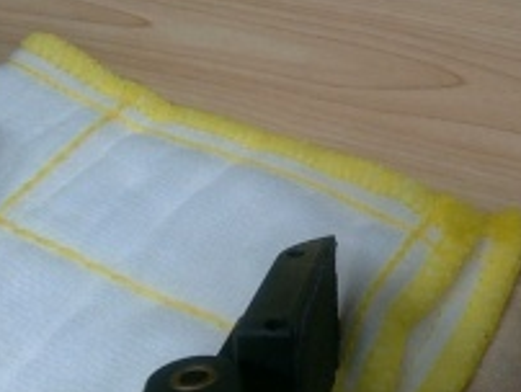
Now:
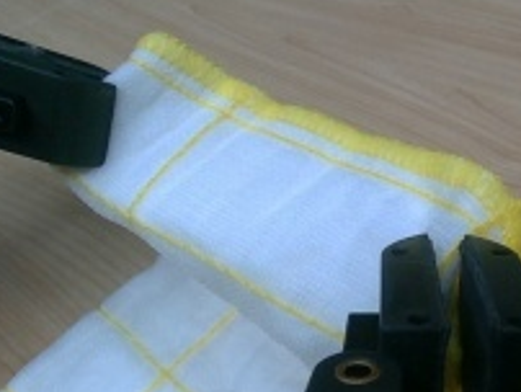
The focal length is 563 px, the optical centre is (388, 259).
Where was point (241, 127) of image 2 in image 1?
moved
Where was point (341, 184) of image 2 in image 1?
moved
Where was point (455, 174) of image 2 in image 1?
moved
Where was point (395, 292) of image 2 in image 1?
on the gripper
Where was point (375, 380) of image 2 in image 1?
on the gripper
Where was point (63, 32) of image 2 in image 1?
out of view
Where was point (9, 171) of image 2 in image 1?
out of view
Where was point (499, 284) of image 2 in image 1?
on the gripper
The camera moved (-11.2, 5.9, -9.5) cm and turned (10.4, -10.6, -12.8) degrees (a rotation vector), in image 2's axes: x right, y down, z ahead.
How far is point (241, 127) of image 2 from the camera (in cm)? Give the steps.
In image 1: it moved, so can't triangulate
Depth by eye ≈ 13.7 cm
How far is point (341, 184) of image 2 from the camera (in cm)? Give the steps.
In image 1: it moved, so can't triangulate
Depth by eye ≈ 11.2 cm
